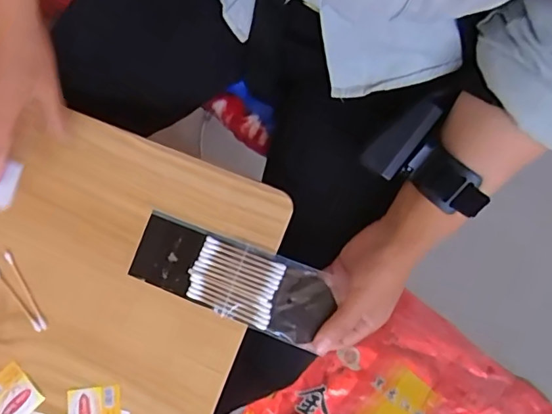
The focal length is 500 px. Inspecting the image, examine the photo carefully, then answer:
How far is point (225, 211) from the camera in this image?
0.431 meters

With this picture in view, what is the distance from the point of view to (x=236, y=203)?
43.5 cm

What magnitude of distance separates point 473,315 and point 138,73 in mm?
1068

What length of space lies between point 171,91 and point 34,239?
21.4 centimetres

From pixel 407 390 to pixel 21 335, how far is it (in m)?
0.699

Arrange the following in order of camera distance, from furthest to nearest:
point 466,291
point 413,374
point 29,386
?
point 466,291 > point 413,374 > point 29,386

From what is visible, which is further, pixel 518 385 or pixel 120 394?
pixel 518 385

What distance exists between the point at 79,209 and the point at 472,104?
0.335 m

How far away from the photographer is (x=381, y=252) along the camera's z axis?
0.409 m

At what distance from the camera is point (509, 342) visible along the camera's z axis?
117.1cm

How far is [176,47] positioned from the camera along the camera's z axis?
0.527m

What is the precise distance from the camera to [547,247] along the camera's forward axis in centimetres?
122.9

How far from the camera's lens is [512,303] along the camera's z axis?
1.216m

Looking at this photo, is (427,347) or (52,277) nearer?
(52,277)

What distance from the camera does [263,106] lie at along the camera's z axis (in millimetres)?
546

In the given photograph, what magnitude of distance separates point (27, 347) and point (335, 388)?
0.616 m

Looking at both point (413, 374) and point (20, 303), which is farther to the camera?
point (413, 374)

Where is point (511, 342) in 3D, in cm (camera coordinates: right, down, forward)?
(52.9, 30.6, 116.7)

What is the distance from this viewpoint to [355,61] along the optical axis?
1.346ft

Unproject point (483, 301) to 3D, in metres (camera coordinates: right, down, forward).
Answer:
(0.516, 0.235, 1.285)

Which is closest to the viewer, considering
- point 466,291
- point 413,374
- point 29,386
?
point 29,386

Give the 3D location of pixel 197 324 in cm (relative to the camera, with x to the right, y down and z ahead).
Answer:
(-6.6, 9.8, 41.3)

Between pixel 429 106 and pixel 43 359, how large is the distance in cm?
37.3
